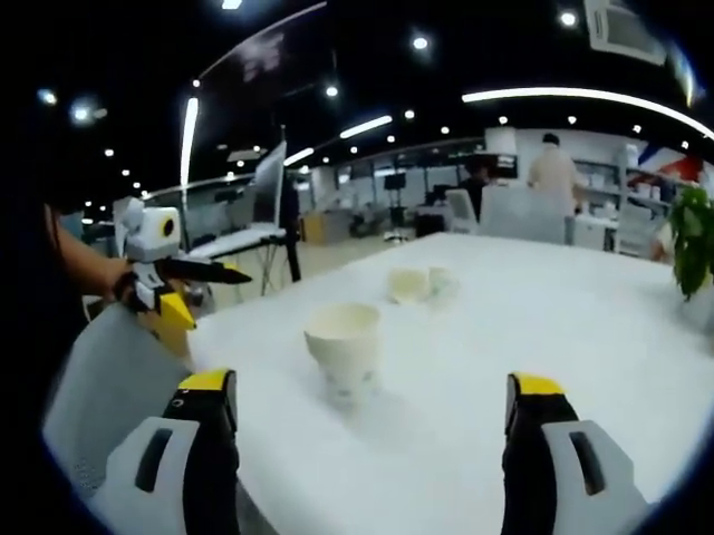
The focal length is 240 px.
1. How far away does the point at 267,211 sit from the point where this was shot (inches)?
24.9 inches
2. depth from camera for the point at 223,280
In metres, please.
0.296 metres
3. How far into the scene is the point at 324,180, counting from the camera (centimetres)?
547.9 centimetres
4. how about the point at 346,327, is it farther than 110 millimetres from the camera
yes
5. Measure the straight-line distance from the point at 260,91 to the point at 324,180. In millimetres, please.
5344 millimetres
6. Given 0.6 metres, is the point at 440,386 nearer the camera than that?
yes
